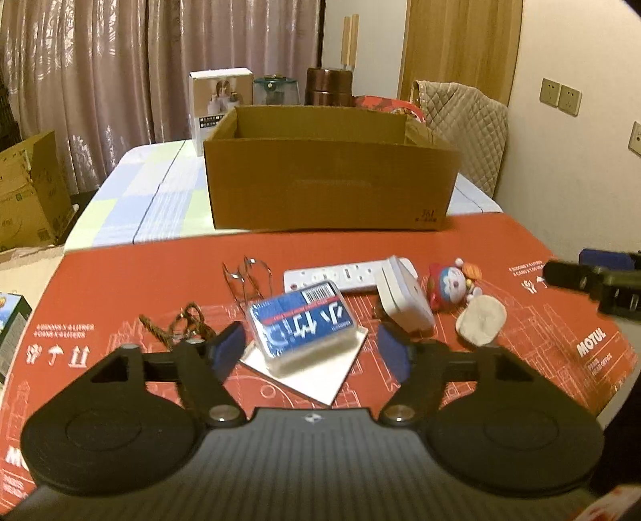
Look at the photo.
Out of point [363, 135] and point [272, 248], closest to the camera is point [272, 248].
The z-distance from the camera to point [552, 241] is 78 cm.
The camera is separated from point [335, 373] by 24 cm.
Point [195, 276] sits 33 cm from the camera.
Looking at point [91, 150] and point [269, 348], what sits nearer the lens is point [269, 348].
Point [269, 348] and point [195, 276] are 15 cm apart.
